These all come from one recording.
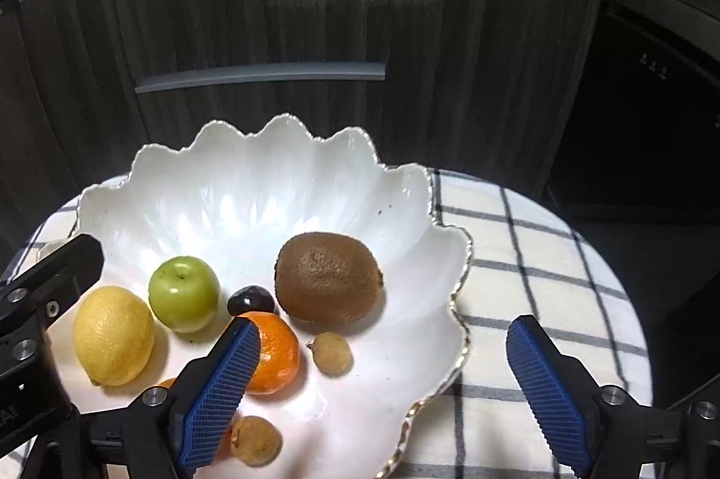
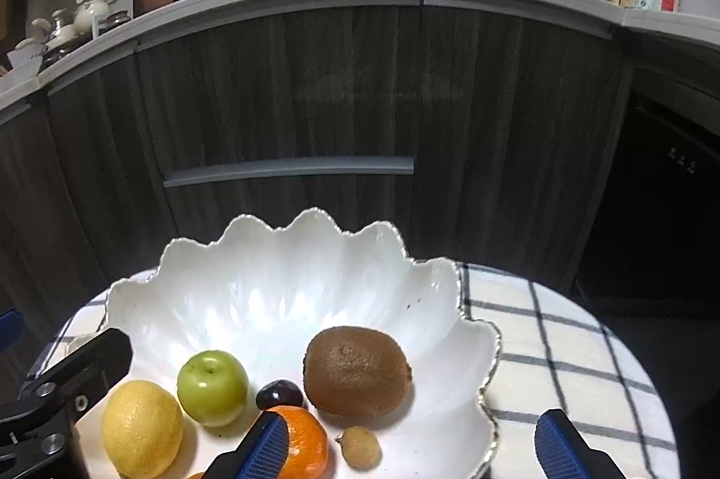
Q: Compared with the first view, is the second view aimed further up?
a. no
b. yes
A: b.
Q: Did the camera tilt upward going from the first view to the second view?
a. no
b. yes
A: b.
